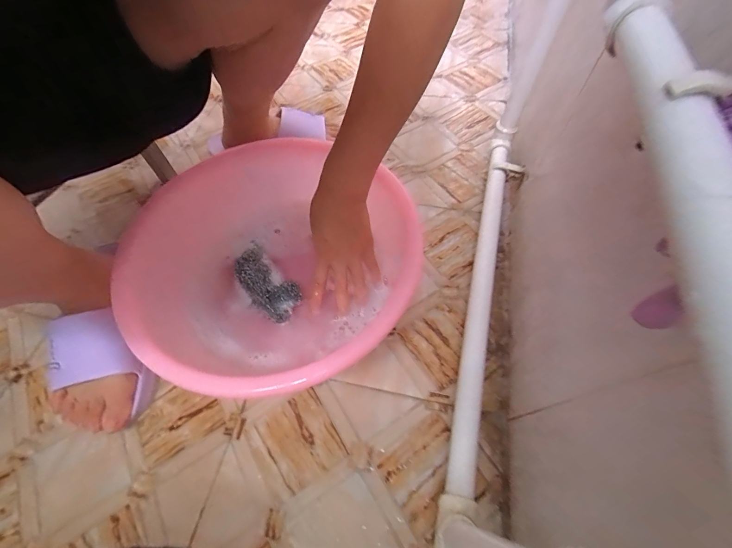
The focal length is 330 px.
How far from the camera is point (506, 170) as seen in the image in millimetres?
481

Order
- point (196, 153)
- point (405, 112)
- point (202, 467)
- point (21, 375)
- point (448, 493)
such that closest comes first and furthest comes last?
point (448, 493)
point (405, 112)
point (202, 467)
point (21, 375)
point (196, 153)

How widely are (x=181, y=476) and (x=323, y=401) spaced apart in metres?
0.167

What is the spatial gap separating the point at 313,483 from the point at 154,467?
177 millimetres

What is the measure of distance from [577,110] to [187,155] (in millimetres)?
636

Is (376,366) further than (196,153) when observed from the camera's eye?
No

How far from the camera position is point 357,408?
15.25 inches

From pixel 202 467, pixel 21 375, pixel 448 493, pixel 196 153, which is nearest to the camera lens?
pixel 448 493

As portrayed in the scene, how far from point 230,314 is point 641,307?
1.344ft

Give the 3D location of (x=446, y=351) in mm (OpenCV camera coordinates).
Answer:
(102, 97, 417)

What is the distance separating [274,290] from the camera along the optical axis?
423 mm

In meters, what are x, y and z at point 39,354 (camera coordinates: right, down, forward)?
(-0.426, 0.106, 0.432)

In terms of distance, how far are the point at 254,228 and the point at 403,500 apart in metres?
0.391

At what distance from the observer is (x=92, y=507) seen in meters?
0.345

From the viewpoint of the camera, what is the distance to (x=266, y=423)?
1.259 feet

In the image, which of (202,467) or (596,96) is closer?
(596,96)

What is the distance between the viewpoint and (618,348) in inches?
8.54

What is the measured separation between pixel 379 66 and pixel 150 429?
0.458 meters

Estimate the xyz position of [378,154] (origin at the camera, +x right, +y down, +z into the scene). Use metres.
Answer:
(0.013, -0.124, 0.344)

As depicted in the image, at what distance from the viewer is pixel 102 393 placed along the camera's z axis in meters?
0.376

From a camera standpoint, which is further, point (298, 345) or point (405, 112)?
point (298, 345)

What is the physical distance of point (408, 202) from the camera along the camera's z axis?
0.397 metres

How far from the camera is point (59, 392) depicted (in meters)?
0.375
